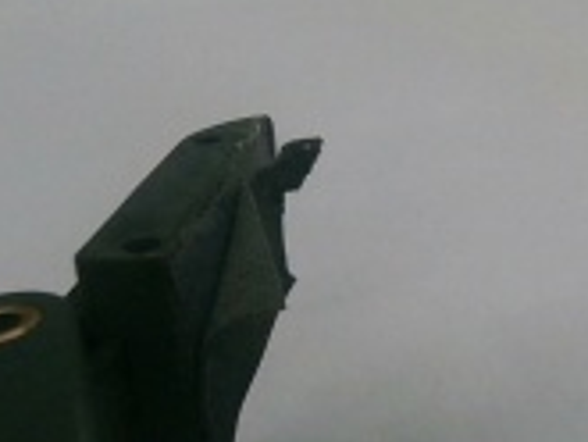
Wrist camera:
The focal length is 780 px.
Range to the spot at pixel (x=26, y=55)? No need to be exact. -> 22 cm
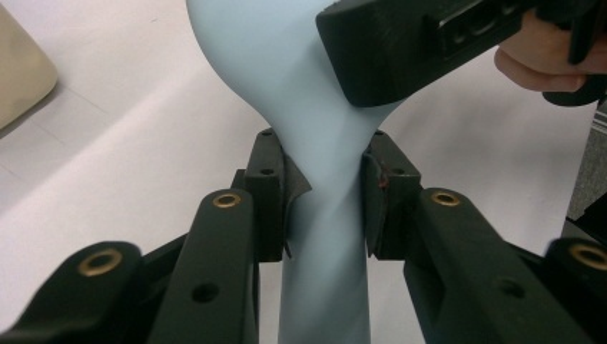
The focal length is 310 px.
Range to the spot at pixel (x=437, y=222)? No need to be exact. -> 7 cm
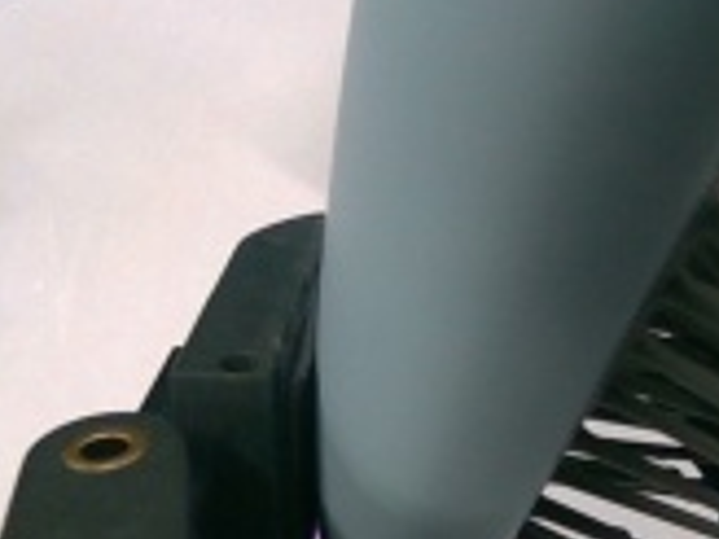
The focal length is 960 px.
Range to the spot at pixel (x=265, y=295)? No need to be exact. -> 9 cm
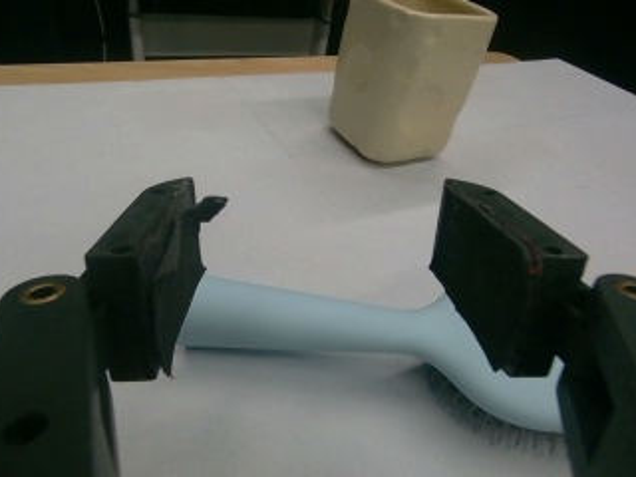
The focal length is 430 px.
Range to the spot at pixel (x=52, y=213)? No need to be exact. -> 23 cm
